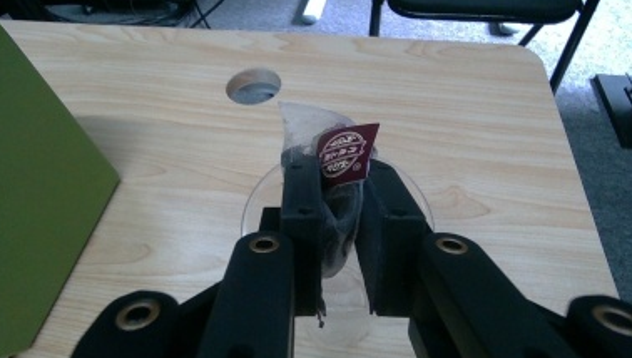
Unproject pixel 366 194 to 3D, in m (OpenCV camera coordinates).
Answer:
(0.013, 0.004, 0.094)

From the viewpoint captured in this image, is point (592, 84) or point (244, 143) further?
point (592, 84)

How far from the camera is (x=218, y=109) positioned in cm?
30.7

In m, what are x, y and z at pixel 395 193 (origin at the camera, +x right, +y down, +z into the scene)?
(0.019, 0.003, 0.088)

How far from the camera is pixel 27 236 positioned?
0.19m

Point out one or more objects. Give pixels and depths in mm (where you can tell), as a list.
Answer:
- clear cup [259, 204]
- tea bag [331, 168]: 98 mm

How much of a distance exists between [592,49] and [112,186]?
1.65m

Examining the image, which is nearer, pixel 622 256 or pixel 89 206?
pixel 89 206

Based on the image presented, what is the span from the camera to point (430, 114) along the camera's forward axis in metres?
0.29

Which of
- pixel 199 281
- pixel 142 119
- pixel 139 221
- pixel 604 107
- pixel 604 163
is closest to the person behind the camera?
pixel 199 281

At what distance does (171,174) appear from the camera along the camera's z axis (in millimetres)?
267

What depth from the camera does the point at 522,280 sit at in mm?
214

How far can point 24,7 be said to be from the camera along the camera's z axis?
1.19 m

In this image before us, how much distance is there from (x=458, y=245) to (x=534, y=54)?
334 millimetres

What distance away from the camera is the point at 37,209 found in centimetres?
19.3

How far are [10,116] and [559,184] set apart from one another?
328 millimetres

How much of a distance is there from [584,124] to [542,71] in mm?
1031

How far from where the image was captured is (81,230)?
227mm
